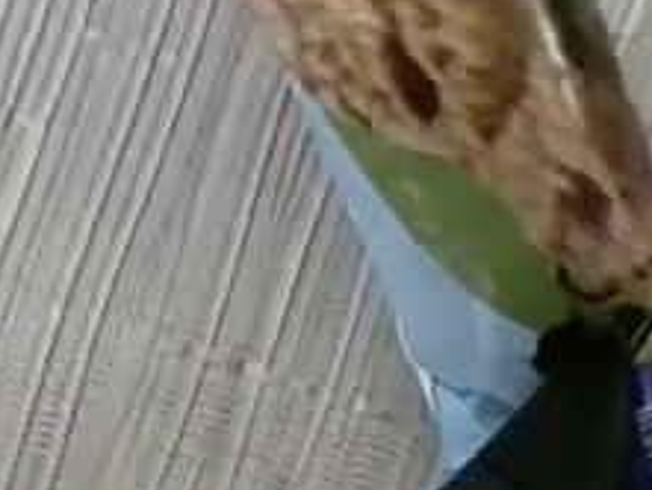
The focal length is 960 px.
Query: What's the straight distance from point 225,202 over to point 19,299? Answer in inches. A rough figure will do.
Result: About 1 inch.
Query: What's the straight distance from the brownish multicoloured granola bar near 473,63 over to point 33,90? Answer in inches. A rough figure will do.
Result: About 2 inches.
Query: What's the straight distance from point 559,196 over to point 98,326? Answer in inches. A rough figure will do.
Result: About 2 inches.
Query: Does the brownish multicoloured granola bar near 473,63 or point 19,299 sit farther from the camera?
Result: Point 19,299.
